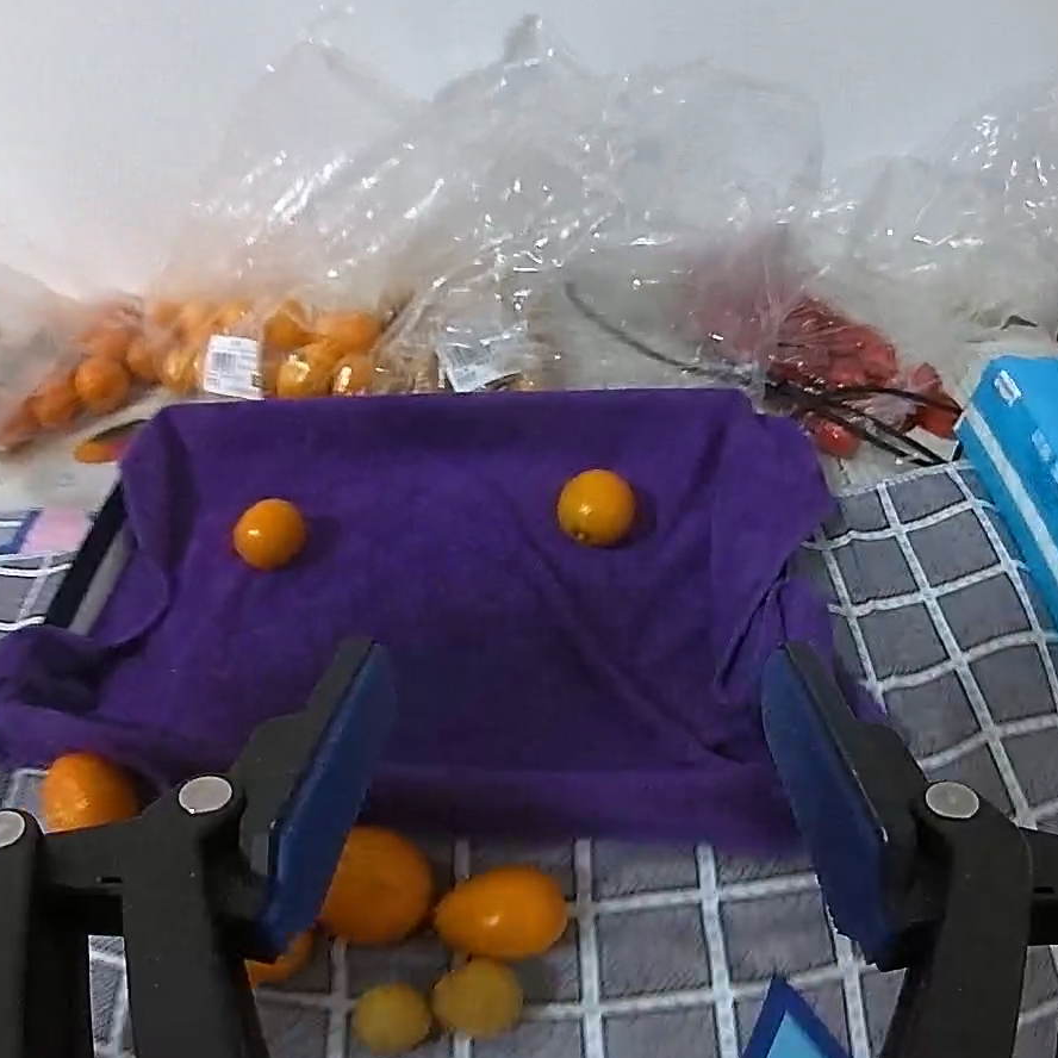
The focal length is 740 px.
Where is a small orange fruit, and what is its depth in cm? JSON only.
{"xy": [597, 501], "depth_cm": 32.0}
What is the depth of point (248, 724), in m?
0.264
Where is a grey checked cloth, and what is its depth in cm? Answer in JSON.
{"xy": [623, 1055], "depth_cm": 17.6}
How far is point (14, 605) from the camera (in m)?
0.310
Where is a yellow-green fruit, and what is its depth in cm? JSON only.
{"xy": [478, 1001], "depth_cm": 17.8}
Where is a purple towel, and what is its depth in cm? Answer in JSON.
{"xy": [577, 689], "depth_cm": 27.9}
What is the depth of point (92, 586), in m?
0.302
